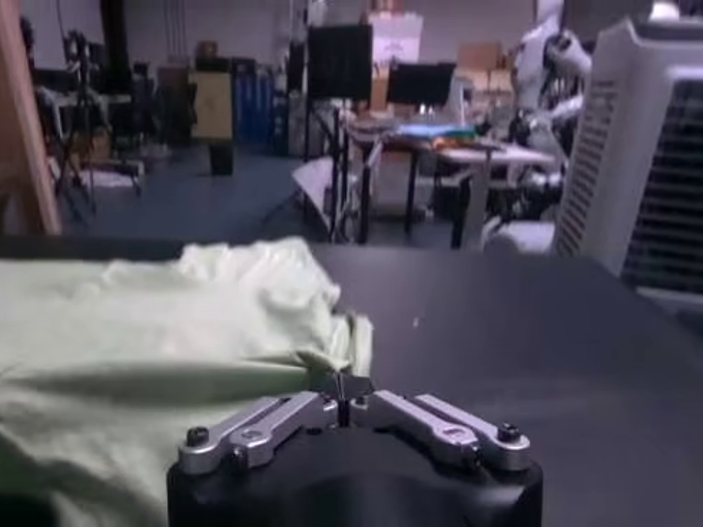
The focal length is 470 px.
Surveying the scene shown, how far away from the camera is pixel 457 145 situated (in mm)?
1652

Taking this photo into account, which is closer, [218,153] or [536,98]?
[536,98]

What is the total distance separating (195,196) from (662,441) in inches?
168.61

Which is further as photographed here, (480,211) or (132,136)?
(132,136)

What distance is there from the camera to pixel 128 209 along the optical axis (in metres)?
3.700

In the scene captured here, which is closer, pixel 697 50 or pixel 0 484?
pixel 0 484

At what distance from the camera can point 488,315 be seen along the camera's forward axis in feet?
1.599

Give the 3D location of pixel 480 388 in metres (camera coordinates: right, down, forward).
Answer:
(0.099, 0.097, 0.372)

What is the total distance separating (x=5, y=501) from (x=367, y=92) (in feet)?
6.824

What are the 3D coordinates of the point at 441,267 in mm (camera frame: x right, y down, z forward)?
(112, 5, 606)

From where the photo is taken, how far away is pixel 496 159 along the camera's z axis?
152.1 cm

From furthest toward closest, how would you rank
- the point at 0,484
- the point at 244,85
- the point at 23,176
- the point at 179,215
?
the point at 244,85 → the point at 179,215 → the point at 23,176 → the point at 0,484

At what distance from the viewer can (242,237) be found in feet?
10.573

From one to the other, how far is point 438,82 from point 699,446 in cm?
393.5

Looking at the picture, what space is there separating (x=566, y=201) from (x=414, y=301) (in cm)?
104.3

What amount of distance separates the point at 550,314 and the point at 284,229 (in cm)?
300.3

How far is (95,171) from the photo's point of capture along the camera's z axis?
15.342 feet

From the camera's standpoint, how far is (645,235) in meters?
1.073

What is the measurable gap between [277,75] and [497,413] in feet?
26.527

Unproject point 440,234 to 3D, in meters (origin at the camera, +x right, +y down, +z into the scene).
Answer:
(0.641, -0.214, 3.514)

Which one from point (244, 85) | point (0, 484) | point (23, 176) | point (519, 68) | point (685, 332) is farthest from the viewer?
point (244, 85)

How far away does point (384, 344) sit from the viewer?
0.423 metres

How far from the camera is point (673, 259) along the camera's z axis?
108.4 cm
